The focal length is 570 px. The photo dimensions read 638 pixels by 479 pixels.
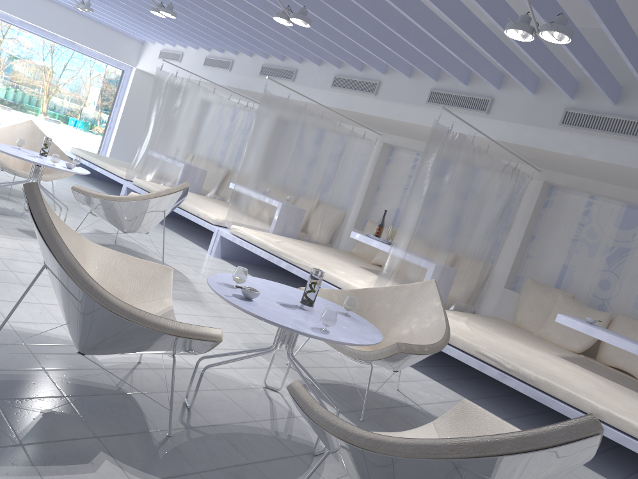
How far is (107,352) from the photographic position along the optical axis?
206 centimetres

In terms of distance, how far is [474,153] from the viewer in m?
4.92

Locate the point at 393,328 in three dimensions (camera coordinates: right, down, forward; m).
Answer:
(0.46, 0.54, 3.48)

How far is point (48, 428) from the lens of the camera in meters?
1.94

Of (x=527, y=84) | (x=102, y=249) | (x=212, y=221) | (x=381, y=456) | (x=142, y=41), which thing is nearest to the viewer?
(x=381, y=456)

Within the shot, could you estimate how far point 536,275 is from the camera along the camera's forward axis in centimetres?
596

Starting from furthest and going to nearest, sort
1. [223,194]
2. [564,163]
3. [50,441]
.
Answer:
[223,194]
[564,163]
[50,441]

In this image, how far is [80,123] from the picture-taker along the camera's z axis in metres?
11.4

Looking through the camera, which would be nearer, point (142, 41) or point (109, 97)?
point (142, 41)

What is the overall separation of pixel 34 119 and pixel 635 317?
1047 cm

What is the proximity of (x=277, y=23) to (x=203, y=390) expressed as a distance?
14.4 feet

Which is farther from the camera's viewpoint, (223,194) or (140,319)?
(223,194)

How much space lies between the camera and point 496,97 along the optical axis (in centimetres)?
526

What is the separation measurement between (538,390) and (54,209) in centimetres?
466

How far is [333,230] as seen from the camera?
7.33 metres

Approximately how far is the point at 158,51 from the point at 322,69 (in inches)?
159

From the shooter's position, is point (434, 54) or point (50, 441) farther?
point (434, 54)

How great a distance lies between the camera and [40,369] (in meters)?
2.32

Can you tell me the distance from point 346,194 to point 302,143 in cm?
111

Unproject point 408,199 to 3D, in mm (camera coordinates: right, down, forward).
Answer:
(722, -322, 4573)

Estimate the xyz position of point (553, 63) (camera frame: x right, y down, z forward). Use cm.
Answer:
(181, -136, 437)

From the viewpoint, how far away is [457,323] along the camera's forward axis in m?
4.46

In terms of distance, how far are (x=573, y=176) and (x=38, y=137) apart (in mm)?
5480
